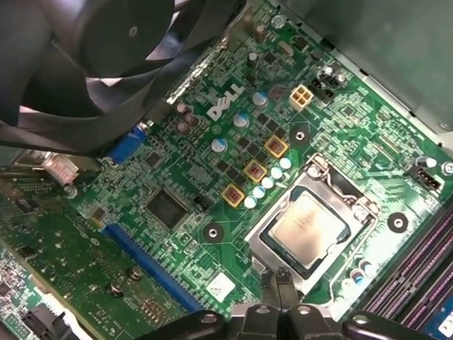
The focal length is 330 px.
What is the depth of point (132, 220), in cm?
19.1
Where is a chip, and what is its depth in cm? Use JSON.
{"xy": [162, 206], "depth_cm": 18.9}
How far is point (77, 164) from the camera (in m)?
0.17
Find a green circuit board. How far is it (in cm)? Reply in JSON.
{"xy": [371, 142], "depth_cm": 19.3}
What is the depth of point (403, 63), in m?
0.17
